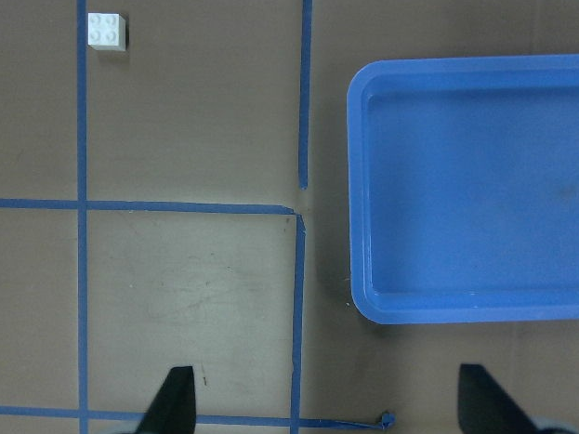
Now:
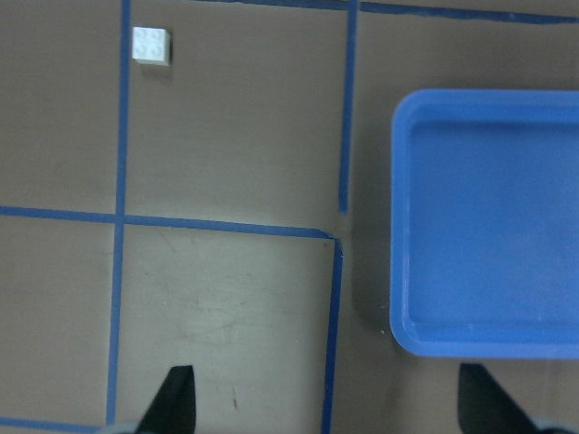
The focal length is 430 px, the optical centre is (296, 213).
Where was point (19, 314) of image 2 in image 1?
out of view
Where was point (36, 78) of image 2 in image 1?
out of view
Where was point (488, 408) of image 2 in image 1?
on the gripper
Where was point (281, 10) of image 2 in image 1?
out of view
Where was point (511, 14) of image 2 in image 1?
out of view
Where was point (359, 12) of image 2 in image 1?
out of view
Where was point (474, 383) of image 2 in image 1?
on the gripper
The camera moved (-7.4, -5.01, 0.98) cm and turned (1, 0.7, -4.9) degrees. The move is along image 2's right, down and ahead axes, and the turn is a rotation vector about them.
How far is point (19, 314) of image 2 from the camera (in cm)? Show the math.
Same point in image 1: out of view, so can't triangulate
Depth by eye ≈ 46.5 cm
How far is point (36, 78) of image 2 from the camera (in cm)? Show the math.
Same point in image 1: out of view, so can't triangulate
Depth by eye ≈ 45.2 cm
